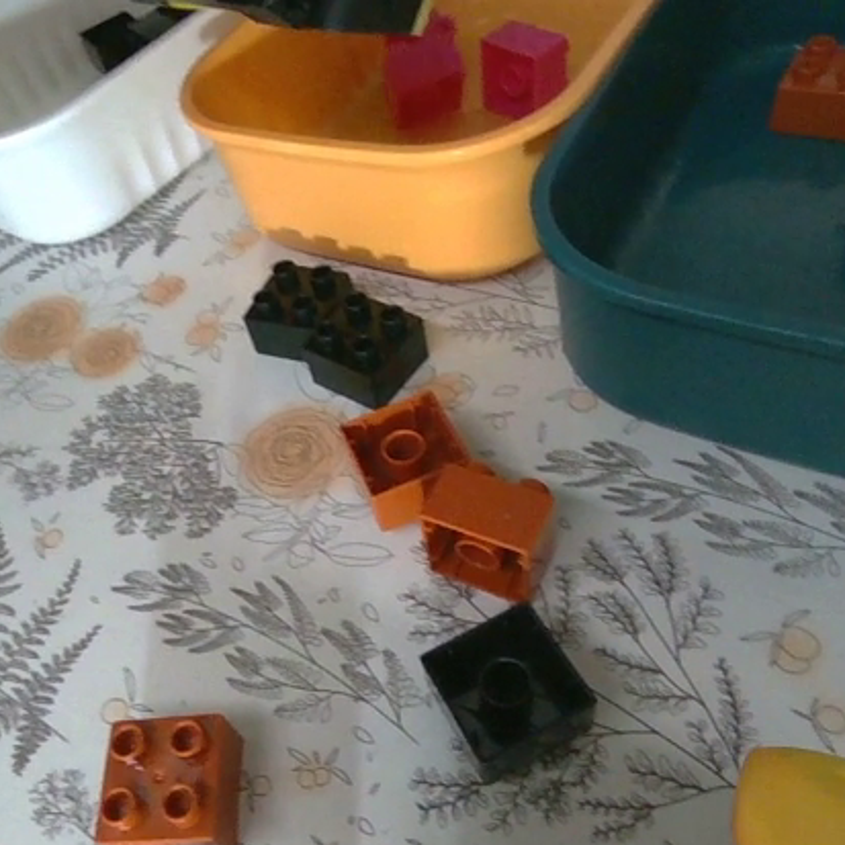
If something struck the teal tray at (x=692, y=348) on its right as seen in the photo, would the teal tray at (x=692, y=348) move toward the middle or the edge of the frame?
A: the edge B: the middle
B: the middle
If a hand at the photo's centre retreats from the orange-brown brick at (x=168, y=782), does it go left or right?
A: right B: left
A: right
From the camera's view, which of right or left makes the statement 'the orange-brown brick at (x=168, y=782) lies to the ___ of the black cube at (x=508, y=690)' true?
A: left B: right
A: left
